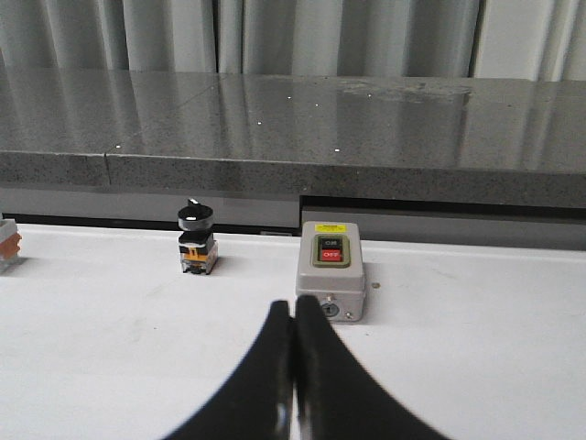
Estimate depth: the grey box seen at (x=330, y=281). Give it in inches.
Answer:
~14.9 in
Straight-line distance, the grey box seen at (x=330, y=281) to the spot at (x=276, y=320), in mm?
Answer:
~284 mm
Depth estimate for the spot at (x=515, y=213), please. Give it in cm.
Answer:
~50.2 cm
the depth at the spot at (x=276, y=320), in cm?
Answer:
~9.8 cm
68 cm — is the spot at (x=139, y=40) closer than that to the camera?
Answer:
Nope
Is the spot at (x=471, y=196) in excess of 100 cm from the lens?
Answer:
Nope
